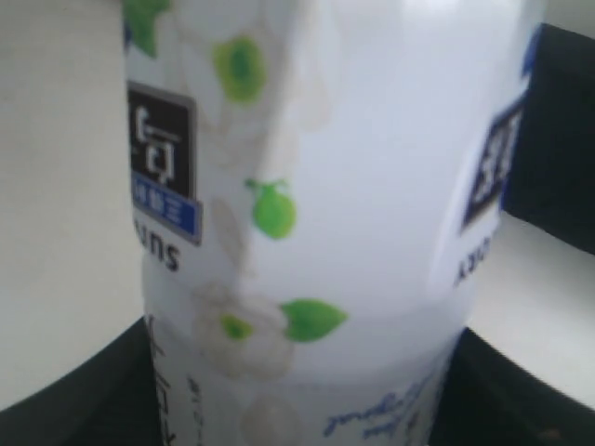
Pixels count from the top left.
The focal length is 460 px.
Seen from the camera, the surface at 561,307 lies at a depth of 0.301 m.
The camera is separated from the surface at 573,304 by 0.302 m.
From the surface at 561,307 to the surface at 439,403 it is 0.252 m.
Seen from the camera, the surface at 100,332 lies further off than the surface at 439,403 by about 0.169 m.
Given the surface at 65,68 and the surface at 469,320, the farther one from the lens is the surface at 469,320.
From the lens, the surface at 89,209 is about 0.248 m away.
